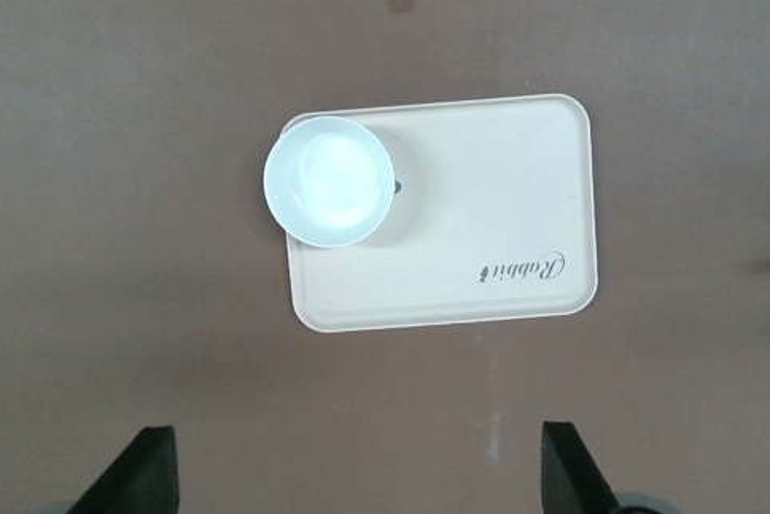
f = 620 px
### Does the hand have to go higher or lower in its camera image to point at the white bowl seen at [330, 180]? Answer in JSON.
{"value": "up"}

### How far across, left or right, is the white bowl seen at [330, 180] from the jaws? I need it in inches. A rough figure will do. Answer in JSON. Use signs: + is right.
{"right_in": -2}

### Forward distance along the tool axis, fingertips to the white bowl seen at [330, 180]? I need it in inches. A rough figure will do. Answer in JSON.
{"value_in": 17}

